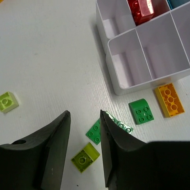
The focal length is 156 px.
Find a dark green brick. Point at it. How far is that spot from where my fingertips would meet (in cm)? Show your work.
Where the fingertips would meet: at (84, 114), depth ≈ 14.9 cm
Dark green brick: at (141, 111), depth ≈ 30.5 cm
Forward = object depth - fingertip depth = 30.5 - 14.9 = 15.6 cm
Right of the fingertips ≈ 10.5 cm
Down from the fingertips ≈ 1.1 cm
Total distance = √(forward² + right² + down²) = √(15.6² + 10.5² + 1.1²) = 18.8 cm
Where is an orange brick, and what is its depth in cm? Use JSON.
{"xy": [169, 100], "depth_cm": 31.7}
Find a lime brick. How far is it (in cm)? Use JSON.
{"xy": [85, 158], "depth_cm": 28.8}
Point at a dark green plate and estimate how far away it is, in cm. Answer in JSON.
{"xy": [95, 133], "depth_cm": 30.8}
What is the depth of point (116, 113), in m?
0.32
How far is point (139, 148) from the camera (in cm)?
4.0
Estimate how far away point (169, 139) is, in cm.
31.2
